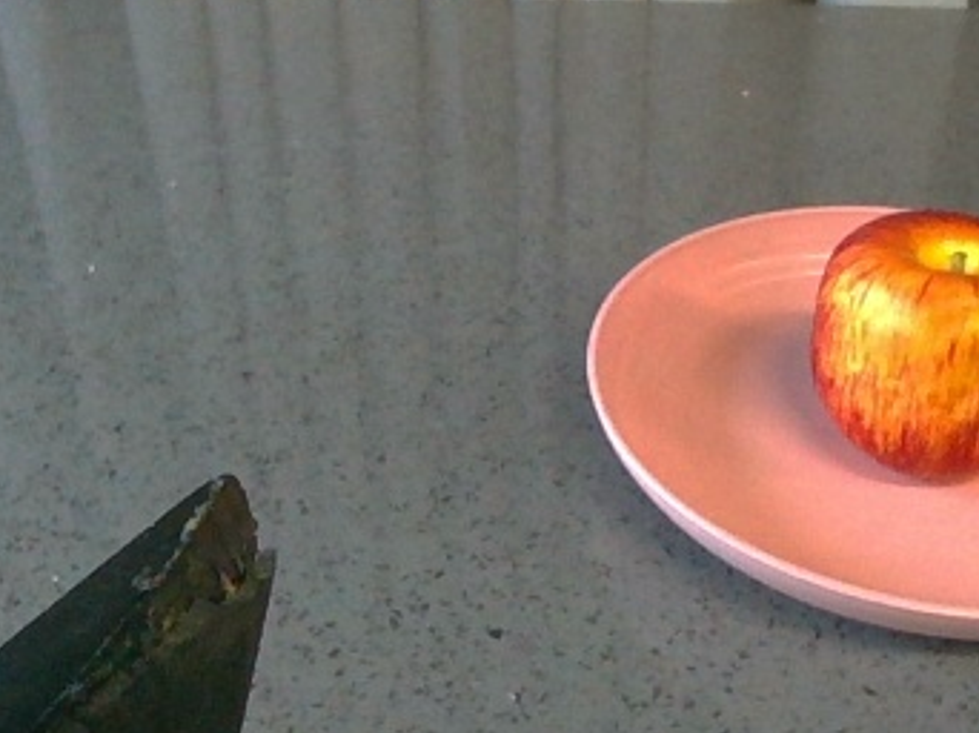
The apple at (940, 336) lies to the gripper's right.
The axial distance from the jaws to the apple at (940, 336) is 6.4 inches.
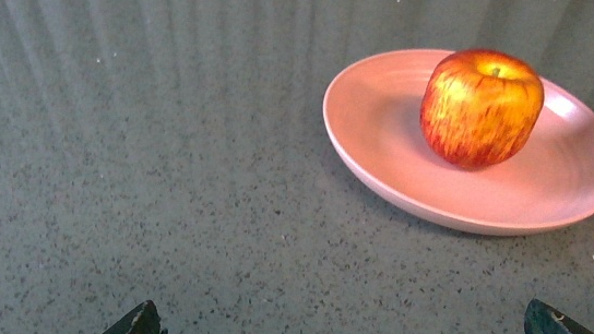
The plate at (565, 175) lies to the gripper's right.
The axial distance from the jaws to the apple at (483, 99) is 6.6 inches.
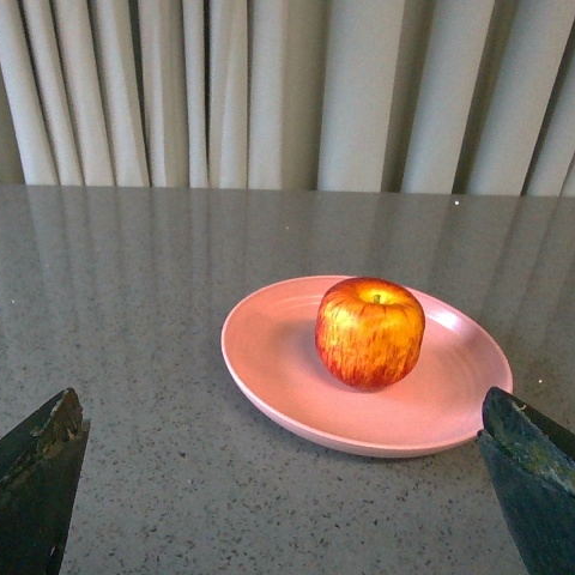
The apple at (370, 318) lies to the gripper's right.
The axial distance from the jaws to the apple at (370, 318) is 6.6 inches.
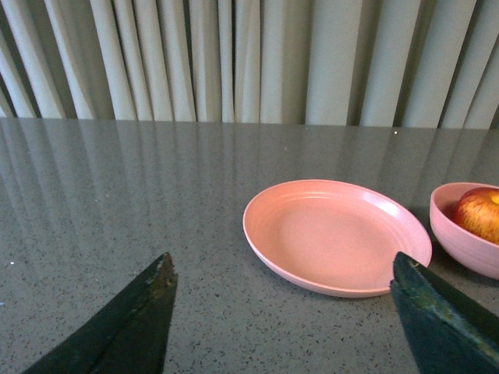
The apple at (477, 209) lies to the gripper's right.
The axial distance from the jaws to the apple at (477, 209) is 7.3 inches.
